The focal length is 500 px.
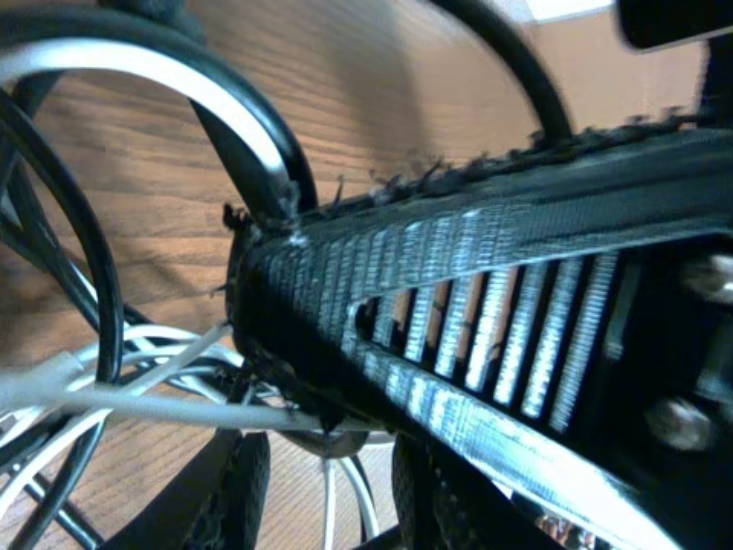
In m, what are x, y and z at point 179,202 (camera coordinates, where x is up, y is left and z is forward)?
(0.025, 0.063, 0.163)

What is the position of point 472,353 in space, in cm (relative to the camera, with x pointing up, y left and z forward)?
(-1.1, -1.5, 7.1)

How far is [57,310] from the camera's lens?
0.409 feet

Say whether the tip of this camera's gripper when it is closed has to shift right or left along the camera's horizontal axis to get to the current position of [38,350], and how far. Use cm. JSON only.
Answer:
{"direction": "left", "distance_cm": 7.6}

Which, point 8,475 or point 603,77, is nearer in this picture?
point 8,475

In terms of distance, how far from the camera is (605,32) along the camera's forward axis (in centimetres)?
85.9

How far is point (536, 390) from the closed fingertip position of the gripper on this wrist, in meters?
0.043

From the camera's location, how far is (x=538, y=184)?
0.066 meters

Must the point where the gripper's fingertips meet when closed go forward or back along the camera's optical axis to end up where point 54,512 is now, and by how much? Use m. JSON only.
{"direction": "forward", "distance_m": 0.020}

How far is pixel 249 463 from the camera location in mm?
83

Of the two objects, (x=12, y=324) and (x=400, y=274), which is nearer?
(x=400, y=274)

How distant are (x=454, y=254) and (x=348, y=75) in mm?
235

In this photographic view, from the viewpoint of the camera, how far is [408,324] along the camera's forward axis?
0.227ft

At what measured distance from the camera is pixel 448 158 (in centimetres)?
45.4

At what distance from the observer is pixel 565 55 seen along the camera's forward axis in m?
0.892

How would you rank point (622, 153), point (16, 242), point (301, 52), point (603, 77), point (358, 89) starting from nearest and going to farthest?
1. point (622, 153)
2. point (16, 242)
3. point (301, 52)
4. point (358, 89)
5. point (603, 77)

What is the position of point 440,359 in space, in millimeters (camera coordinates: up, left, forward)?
(-12, -10, 71)

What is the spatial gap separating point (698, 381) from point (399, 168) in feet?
0.963

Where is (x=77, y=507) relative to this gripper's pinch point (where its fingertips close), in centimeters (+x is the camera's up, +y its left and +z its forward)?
(-3.1, 7.2, 3.6)

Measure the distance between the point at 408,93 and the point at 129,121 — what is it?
253 mm

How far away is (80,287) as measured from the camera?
0.392 feet

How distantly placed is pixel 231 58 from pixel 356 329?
15.6cm

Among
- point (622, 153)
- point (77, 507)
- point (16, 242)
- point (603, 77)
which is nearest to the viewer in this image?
point (622, 153)

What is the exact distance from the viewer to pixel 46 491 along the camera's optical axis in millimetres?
117

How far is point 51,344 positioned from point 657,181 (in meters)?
0.136

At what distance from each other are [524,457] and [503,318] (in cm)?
2.0
